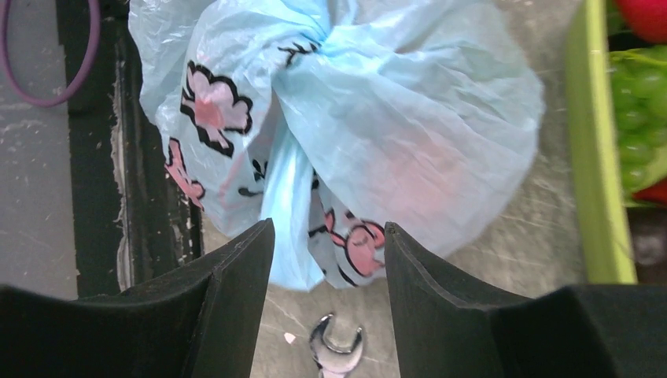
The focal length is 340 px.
> Which of the surface at (x=255, y=115) and the surface at (x=64, y=84) is at the front, depth-wise? Reply in plain English.
The surface at (x=255, y=115), it seems.
> Which has more distance from the camera: the surface at (x=95, y=136) or the surface at (x=630, y=169)? Reply in plain English.
I'd go with the surface at (x=95, y=136).
> Is the surface at (x=349, y=261) further away from the camera than the surface at (x=403, y=26)? Write 1 for yes and 0 for no.
1
> Tell me how far it is between the surface at (x=64, y=84) and the surface at (x=231, y=363). In millimeters, please. Reply in plain English.
Estimated: 377 mm.
> Say the depth of the surface at (x=231, y=363). In millimeters, please. Reply in plain English.
The depth is 96 mm.
> how far away is the surface at (x=349, y=261) from the surface at (x=255, y=115)
In millimeters, please. Reply in plain English.
97 mm
